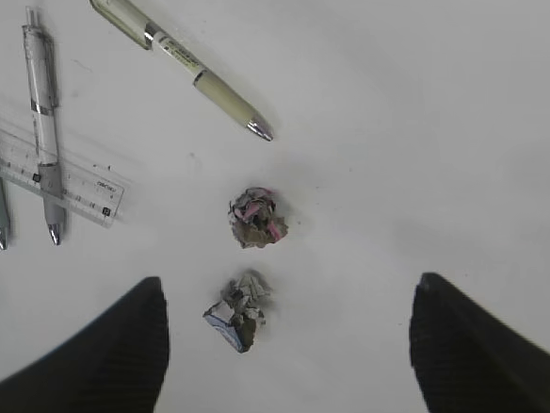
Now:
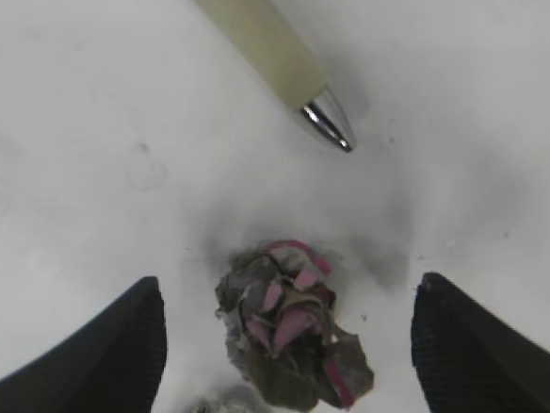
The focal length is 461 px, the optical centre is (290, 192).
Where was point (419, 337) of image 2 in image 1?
on the gripper
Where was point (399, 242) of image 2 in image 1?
[305, 180]
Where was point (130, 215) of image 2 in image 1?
[189, 185]
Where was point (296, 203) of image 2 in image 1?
[256, 169]
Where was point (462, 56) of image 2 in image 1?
[308, 95]
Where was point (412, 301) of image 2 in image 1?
[318, 209]
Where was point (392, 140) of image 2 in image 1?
[290, 134]
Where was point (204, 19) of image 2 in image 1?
[208, 99]
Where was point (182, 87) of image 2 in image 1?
[203, 126]
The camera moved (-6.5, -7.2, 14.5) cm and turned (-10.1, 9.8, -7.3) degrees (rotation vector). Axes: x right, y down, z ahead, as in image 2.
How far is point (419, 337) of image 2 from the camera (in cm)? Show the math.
Same point in image 1: it moves with the camera, so can't triangulate
Depth by eye ≈ 11.4 cm
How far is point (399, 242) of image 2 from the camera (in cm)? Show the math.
Same point in image 1: (305, 180)
Lens distortion: small
With the camera's turn undone = (305, 180) rotated by (10.1, -9.8, 7.3) degrees = (232, 94)
Disparity in x = 232 − 399 = -167 px
Pixels from centre = 232 − 290 = -58 px
Depth = (focal length × move right − pixels from centre × move ahead) ÷ disparity = (461 × (-6.5) − (-58) × 14.5) ÷ (-167) = (-2996.5 − (-841)) ÷ (-167) = -2155.5 ÷ (-167) = 12.9 cm
